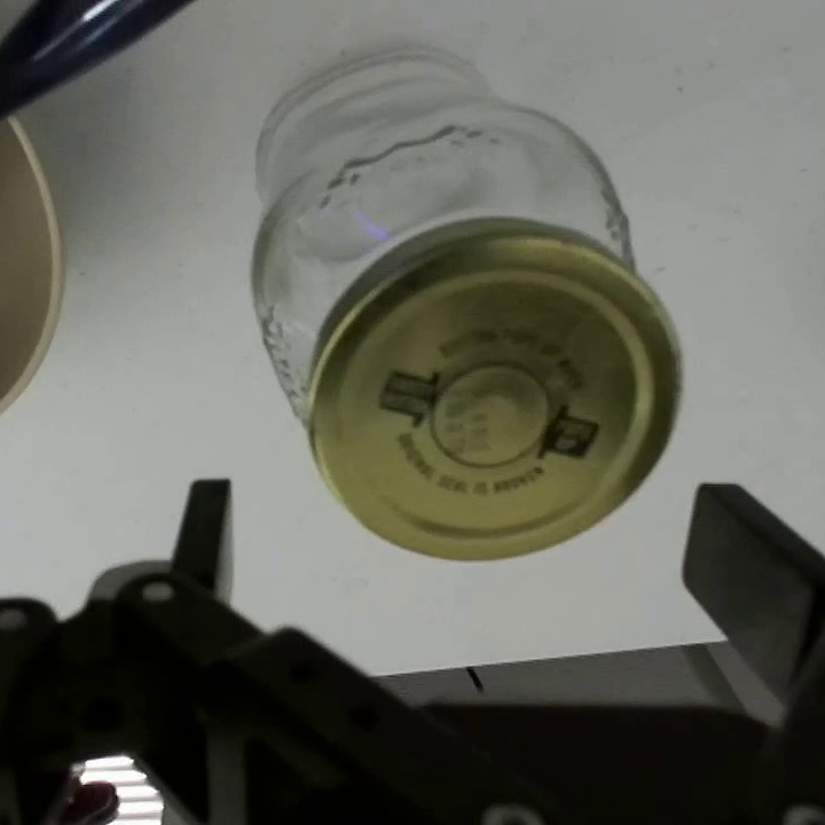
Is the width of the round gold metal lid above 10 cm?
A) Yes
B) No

B

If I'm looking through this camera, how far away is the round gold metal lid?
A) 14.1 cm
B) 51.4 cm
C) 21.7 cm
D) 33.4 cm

A

